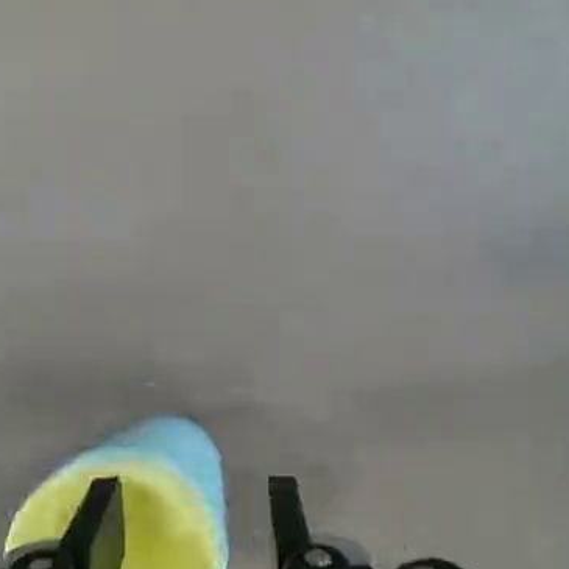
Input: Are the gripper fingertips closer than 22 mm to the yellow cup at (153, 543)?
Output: No
